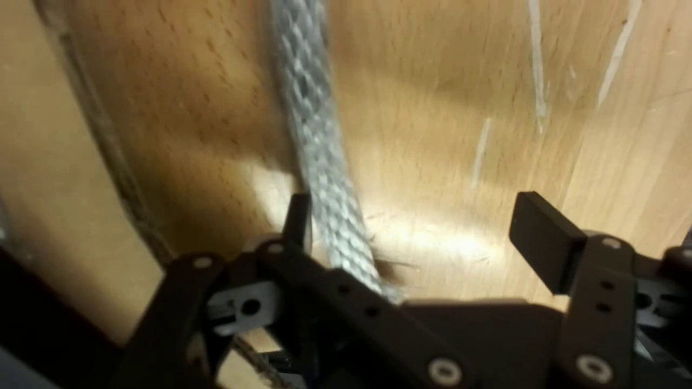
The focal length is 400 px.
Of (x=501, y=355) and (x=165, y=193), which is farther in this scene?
(x=165, y=193)

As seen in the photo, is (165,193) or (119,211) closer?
(119,211)

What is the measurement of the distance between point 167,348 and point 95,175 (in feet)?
0.136

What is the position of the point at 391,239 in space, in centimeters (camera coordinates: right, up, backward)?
(2.0, -2.0, -18.0)

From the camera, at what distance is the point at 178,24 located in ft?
0.409

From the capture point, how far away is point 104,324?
10.9 cm

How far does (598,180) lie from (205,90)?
0.557ft

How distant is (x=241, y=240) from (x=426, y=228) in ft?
0.268

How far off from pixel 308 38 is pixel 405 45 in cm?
3.3

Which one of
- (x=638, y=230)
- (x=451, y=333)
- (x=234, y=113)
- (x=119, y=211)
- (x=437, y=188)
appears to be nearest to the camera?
(x=451, y=333)

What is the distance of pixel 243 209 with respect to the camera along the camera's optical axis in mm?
161

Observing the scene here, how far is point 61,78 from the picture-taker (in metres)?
0.078

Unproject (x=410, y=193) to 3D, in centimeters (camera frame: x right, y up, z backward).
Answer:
(2.7, 0.1, -16.8)

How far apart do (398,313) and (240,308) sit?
0.052 meters

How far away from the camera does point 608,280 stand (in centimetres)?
9.4

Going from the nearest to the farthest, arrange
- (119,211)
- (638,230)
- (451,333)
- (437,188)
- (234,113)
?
(451,333) < (119,211) < (234,113) < (437,188) < (638,230)

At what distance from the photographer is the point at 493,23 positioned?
137mm

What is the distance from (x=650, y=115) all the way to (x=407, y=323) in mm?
155

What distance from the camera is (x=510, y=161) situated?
0.167 meters

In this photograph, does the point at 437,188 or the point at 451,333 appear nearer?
the point at 451,333

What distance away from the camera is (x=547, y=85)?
0.498 feet

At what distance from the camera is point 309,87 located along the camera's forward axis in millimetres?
138

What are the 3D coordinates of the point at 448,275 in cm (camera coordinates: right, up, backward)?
(5.0, -3.9, -19.6)
